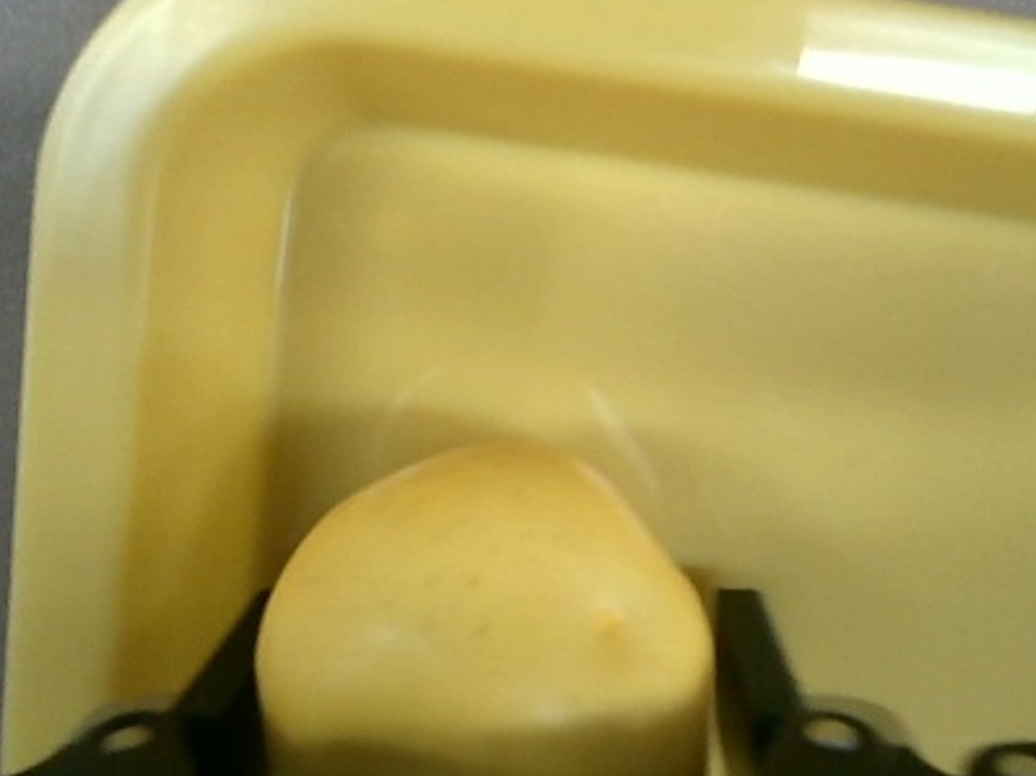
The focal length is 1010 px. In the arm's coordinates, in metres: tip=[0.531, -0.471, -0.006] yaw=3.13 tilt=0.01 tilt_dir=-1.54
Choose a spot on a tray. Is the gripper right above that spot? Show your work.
Tray: at (972, 333)
Where the gripper would land: (510, 679)
Offset right in the image: about 0.074 m
Offset up in the image: about 0.055 m
Image right, in the arm's axes = (cos(yaw), sin(yaw)) = (cos(3.13), sin(3.13)) = (-1.000, 0.012)
Image up, in the arm's axes = (-sin(yaw), cos(yaw)) = (-0.012, -1.000)
Move = offset right * image right + offset up * image up = 0.074 * (-1.000, 0.012) + 0.055 * (-0.012, -1.000) = (-0.075, -0.054) m
New position = tip + move = (0.531, -0.471) + (-0.075, -0.054) = (0.456, -0.525) m
Distance to move = sqrt((-0.075)^2 + (-0.054)^2) = 0.092 m
Lined up (within 0.02 m)? 0.092 >= 0.02, so no
